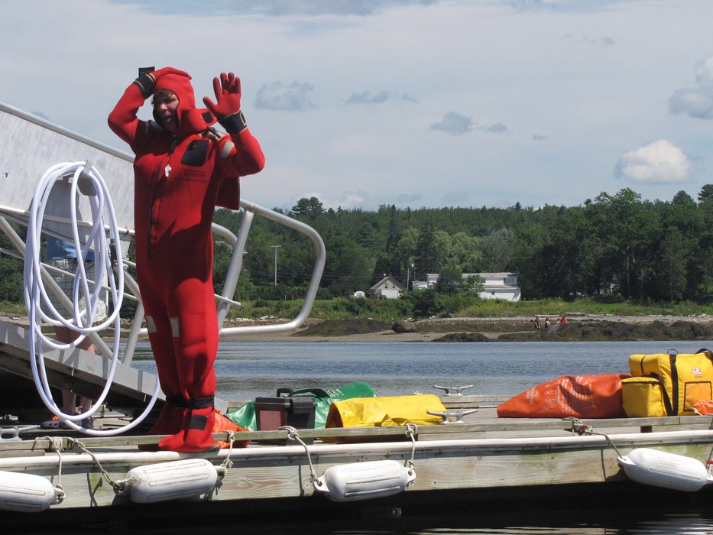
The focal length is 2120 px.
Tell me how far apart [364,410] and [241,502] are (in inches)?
72.0

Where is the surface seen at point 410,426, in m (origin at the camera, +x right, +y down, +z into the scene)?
(0.36, 1.05, 14.01)

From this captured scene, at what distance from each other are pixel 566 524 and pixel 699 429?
3.97ft

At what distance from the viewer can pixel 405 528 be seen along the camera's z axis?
1474cm

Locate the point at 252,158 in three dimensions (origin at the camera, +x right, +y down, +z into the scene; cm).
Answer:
(-61, -64, 1250)

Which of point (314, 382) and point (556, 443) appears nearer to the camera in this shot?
point (556, 443)

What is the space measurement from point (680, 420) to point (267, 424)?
2.99 metres

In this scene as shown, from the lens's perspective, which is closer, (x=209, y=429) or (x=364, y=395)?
(x=209, y=429)

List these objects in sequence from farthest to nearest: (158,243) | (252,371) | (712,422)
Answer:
(252,371)
(712,422)
(158,243)

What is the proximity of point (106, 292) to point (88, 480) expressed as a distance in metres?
4.83

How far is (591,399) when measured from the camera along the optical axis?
16.8 metres

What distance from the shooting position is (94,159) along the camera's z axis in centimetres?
1522

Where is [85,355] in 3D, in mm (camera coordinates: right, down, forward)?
(-1931, 625, 15114)

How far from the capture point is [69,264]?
17.1 metres

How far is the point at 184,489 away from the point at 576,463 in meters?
3.33

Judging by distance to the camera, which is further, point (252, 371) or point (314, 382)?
point (252, 371)

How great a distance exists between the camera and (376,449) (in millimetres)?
13523

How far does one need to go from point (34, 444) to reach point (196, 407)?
1013 millimetres

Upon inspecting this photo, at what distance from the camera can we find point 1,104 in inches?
546

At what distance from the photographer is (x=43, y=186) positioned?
13.6 metres

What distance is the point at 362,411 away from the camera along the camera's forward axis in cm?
1503

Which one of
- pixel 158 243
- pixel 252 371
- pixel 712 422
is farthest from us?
pixel 252 371

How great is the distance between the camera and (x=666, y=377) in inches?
648
